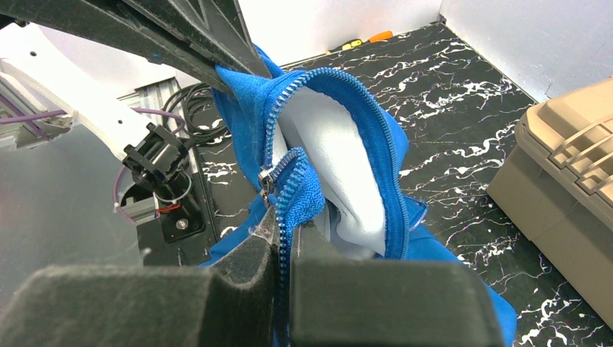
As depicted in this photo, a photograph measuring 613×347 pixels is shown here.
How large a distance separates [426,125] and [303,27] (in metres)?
0.39

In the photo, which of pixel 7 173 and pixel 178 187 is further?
pixel 7 173

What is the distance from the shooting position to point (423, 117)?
0.66m

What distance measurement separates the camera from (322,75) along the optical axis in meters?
0.13

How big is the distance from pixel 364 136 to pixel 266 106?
59 millimetres

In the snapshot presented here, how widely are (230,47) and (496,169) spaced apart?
22.86 inches

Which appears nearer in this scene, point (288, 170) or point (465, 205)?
point (288, 170)

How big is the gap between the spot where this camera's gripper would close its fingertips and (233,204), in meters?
0.43

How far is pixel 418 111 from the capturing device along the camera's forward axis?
2.182ft

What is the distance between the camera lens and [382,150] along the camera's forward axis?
155mm

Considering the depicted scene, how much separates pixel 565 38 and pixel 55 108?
1.04m

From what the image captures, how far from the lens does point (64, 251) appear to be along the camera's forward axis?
20.62 inches

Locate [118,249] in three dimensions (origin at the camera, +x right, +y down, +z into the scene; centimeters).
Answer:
(-31.6, 12.1, 52.1)

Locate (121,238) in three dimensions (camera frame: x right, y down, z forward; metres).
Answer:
(-0.319, 0.105, 0.533)

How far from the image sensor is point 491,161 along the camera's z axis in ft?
1.92

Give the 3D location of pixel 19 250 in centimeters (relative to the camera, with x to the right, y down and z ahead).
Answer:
(-49.1, 12.6, 52.9)

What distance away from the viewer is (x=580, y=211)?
1.262 ft

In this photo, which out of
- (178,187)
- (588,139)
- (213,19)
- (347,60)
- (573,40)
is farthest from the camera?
(347,60)

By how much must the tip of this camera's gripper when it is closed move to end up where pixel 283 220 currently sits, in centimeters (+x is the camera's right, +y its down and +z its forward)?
(-0.1, -0.2, -3.9)

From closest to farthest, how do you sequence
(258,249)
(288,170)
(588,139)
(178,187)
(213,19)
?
1. (258,249)
2. (288,170)
3. (213,19)
4. (588,139)
5. (178,187)

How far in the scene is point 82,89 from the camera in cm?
41.3

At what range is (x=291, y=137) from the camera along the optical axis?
13.9 cm

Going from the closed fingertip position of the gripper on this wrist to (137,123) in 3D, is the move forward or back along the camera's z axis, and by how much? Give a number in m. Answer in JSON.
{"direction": "forward", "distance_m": 0.303}

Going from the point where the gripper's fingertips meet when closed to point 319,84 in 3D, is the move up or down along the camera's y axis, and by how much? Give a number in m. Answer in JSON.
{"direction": "up", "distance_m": 0.058}

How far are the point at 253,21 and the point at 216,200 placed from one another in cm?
42.9

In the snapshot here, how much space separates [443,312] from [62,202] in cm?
72.4

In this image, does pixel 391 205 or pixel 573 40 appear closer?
pixel 391 205
